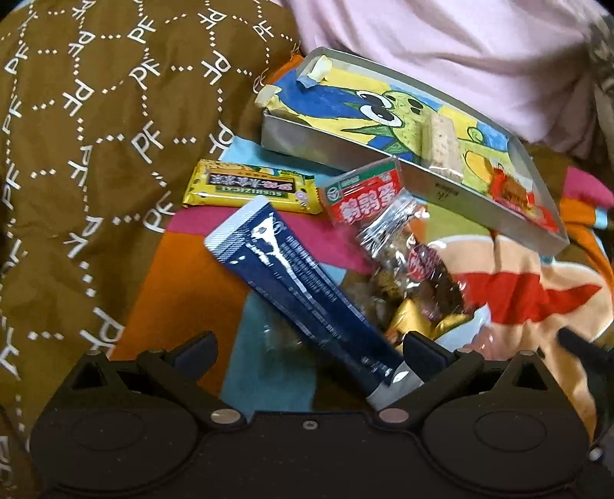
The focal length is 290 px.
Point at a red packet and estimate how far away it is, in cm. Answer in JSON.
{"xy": [518, 196], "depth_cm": 26.1}
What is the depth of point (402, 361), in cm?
17.1
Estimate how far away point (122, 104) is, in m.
0.17
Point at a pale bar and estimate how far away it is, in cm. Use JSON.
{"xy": [441, 143], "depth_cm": 25.8}
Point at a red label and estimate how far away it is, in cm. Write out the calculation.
Position in the image: (368, 196)
Edges: (355, 169), (374, 217)
Size in pixels = √((374 − 355)² + (217 − 169)²) = 52 px
True size ≈ 3.7 cm
Depth = focal length × true size / size in pixels = 290 × 3.7 / 52 = 20.6 cm
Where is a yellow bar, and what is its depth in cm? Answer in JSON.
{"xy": [249, 186], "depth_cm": 21.9}
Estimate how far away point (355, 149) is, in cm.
21.7
